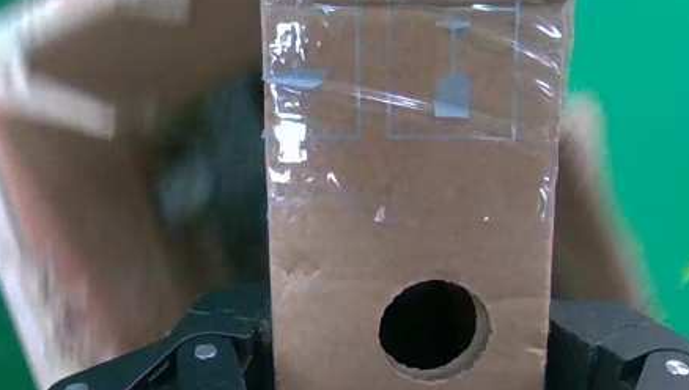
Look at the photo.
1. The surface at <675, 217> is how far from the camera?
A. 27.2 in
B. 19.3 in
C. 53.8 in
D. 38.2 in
B
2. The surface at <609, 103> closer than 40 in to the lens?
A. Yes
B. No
A
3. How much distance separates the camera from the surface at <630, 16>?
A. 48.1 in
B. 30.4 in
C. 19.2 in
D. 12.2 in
C
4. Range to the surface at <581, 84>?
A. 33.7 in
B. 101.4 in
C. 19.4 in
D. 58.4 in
C
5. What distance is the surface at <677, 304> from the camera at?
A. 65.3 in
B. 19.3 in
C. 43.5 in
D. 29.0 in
B
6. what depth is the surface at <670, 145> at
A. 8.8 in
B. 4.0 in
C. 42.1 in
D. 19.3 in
D
